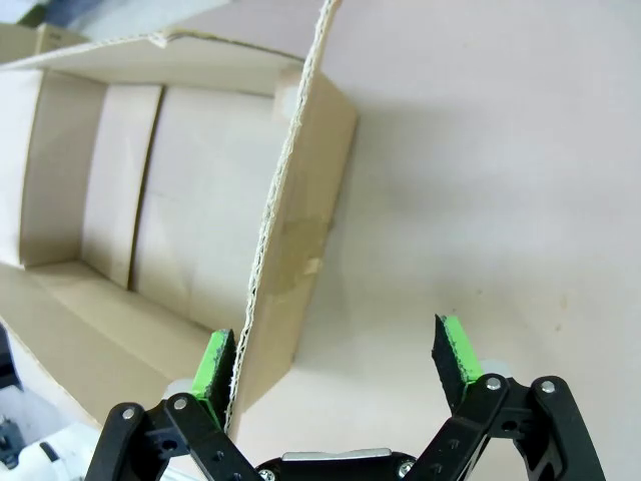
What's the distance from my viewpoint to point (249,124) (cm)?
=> 33.1 cm from the camera.
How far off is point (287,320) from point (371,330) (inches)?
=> It's about 3.0 in.
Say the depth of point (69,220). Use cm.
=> Around 40.3 cm.
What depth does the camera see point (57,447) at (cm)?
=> Maybe 53.2 cm.
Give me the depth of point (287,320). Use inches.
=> About 11.2 in.
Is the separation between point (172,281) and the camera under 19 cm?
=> no
